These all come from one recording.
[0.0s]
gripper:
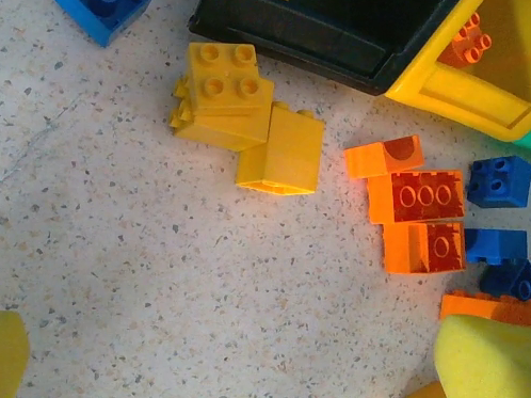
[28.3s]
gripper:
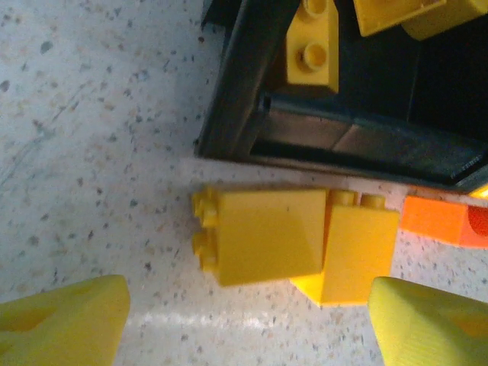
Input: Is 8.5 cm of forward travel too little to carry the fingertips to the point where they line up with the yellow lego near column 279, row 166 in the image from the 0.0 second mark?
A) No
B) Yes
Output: B
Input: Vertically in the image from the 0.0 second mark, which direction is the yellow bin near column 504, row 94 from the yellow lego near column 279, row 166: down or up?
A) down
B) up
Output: B
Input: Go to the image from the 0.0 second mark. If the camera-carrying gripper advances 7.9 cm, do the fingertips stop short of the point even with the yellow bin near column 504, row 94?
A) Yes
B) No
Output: A
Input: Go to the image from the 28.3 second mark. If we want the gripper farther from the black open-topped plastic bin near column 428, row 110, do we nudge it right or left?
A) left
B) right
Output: A
